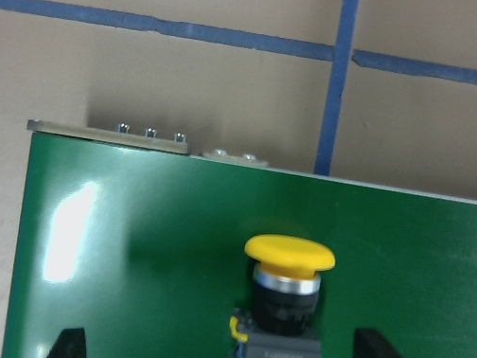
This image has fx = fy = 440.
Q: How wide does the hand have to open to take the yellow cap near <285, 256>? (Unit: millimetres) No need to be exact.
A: about 20 millimeters
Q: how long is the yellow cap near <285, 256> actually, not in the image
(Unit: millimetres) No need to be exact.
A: about 44 millimeters
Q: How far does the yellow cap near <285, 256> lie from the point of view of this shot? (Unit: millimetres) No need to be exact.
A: about 210 millimeters
